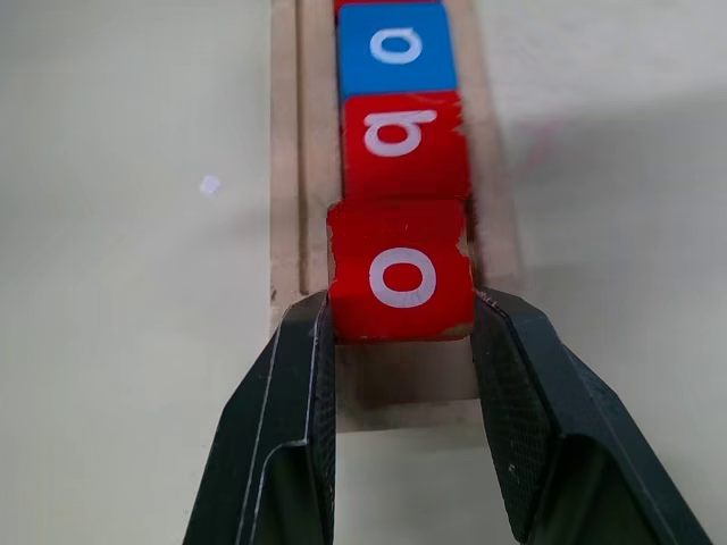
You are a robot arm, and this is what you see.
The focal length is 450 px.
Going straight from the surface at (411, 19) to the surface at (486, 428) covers 111 millimetres.
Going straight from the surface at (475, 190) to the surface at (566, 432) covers 73 millimetres.
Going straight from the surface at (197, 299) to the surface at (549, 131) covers 106 millimetres.
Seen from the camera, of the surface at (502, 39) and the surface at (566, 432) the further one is the surface at (502, 39).
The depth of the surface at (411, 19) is 128 millimetres.
